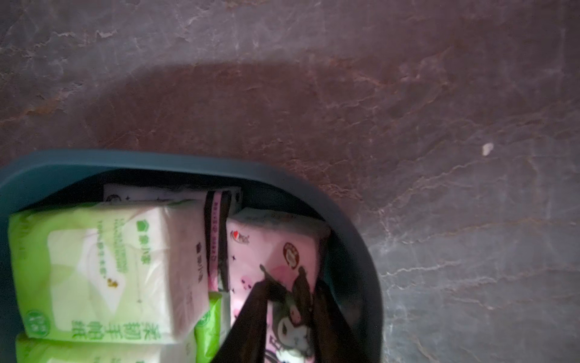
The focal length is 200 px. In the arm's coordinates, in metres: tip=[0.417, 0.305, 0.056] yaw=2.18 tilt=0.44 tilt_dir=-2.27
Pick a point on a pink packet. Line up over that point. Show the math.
Pink packet: at (275, 245)
Where the gripper would land: (287, 293)
Gap right in the picture ≈ -0.004 m
Gap up in the picture ≈ 0.024 m
Picture right, in the arm's axes = (cos(yaw), sin(yaw)) = (cos(2.18), sin(2.18)) = (-0.572, 0.820)
Picture up, in the arm's axes = (-sin(yaw), cos(yaw)) = (-0.820, -0.572)
Move = gap right × picture right + gap up × picture up = -0.004 × (-0.572, 0.820) + 0.024 × (-0.820, -0.572) = (-0.017, -0.017) m
Target = tip + move = (0.417, 0.305) + (-0.017, -0.017) = (0.400, 0.288) m
Length of the move = √((-0.017)² + (-0.017)²) = 0.024 m
Already lined up (within 0.02 m)? 0.024 ≥ 0.02, so no
